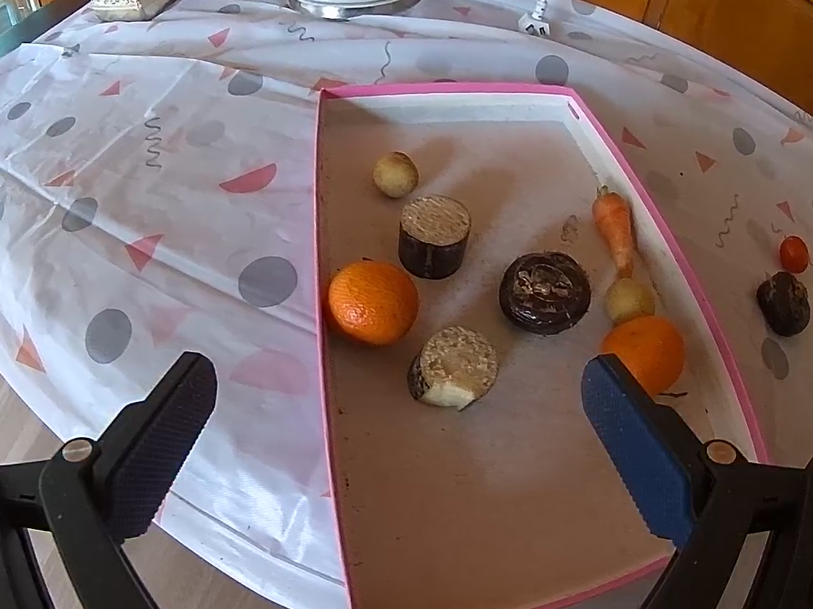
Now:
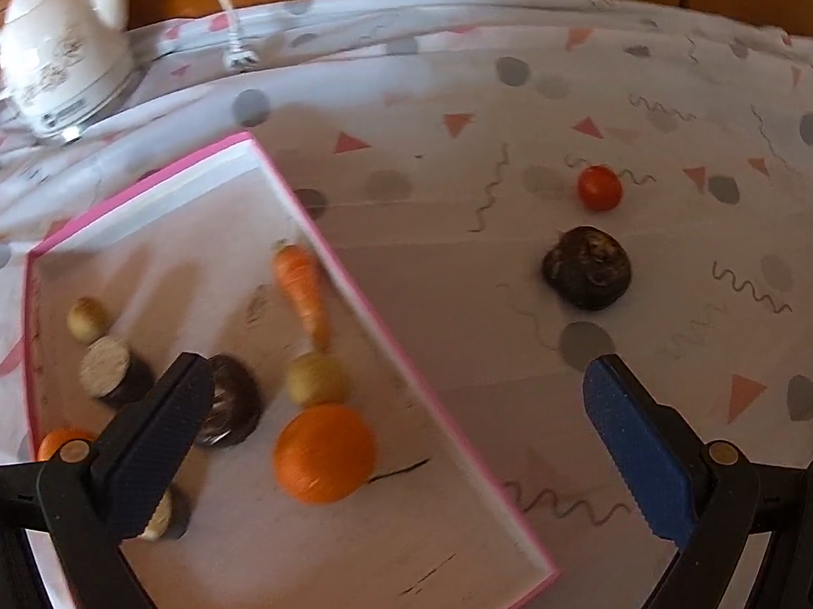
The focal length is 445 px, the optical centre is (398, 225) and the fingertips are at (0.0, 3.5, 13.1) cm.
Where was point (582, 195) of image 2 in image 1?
[782, 255]
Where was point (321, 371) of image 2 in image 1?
[645, 294]
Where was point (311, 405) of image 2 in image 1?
[643, 316]
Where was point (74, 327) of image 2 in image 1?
[385, 175]
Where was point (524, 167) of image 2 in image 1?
[747, 218]
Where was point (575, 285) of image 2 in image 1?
[781, 310]
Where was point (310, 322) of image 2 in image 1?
[622, 258]
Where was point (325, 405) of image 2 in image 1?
[658, 319]
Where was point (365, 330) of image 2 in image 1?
[659, 280]
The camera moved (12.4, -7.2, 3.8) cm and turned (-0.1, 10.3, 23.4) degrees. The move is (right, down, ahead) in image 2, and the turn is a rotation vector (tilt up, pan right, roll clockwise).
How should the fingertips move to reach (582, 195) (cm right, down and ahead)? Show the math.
Match in image 1: (782, 255)
Lens distortion: too large to triangulate
Estimated depth ≈ 26.2 cm
Right of the camera ≈ 11.6 cm
Down from the camera ≈ -1.9 cm
From the fingertips = (right, down, depth) - fingertips = (11.6, -1.9, 26.2) - (0.0, 3.5, 13.1) = (11.6, -5.4, 13.1) cm
Between the fingers? no
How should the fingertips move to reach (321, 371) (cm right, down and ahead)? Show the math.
Match in image 1: (645, 294)
Lens distortion: too large to triangulate
Estimated depth ≈ 17.8 cm
Right of the camera ≈ -3.2 cm
Down from the camera ≈ 6.1 cm
From the fingertips = (right, down, depth) - fingertips = (-3.2, 6.1, 17.8) - (0.0, 3.5, 13.1) = (-3.2, 2.6, 4.7) cm
Between the fingers? no
